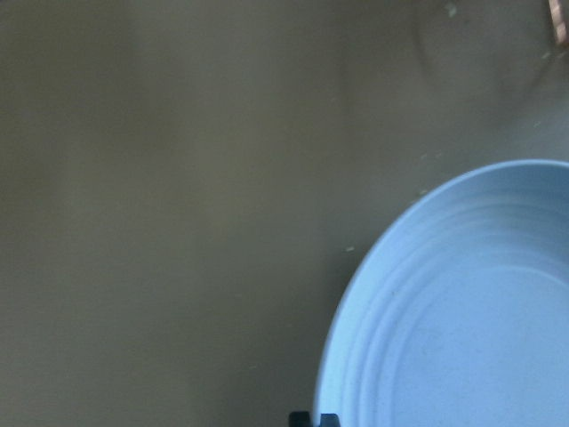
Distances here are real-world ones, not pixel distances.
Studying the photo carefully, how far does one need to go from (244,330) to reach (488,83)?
0.723 feet

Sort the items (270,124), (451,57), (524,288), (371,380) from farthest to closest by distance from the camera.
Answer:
1. (451,57)
2. (270,124)
3. (524,288)
4. (371,380)

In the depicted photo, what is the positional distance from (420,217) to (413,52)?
0.130 m

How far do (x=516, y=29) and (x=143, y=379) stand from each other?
1.047 ft

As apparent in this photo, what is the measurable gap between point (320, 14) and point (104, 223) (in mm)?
182

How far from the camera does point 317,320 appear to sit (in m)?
0.230

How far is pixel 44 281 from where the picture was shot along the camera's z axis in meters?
0.213

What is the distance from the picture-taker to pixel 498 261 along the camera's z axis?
21.2 cm

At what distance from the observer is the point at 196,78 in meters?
0.242

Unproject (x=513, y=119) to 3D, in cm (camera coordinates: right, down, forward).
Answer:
(14.9, -6.3, 27.0)

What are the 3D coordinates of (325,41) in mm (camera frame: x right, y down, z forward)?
(26, -109, 259)

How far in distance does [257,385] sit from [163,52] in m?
0.196

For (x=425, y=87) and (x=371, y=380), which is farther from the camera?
(x=425, y=87)

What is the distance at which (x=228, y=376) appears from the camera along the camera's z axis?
218 millimetres

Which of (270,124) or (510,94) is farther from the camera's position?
(510,94)

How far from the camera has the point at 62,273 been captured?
0.215 meters

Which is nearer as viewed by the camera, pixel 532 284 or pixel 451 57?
pixel 532 284

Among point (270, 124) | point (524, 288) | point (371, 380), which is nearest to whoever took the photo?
point (371, 380)

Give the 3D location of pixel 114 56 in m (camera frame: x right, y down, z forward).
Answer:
(-0.098, -0.092, 0.237)

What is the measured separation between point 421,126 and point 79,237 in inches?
8.26

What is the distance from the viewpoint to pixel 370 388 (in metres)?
0.187

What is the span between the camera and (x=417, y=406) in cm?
19.5

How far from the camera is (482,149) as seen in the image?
26.3 centimetres
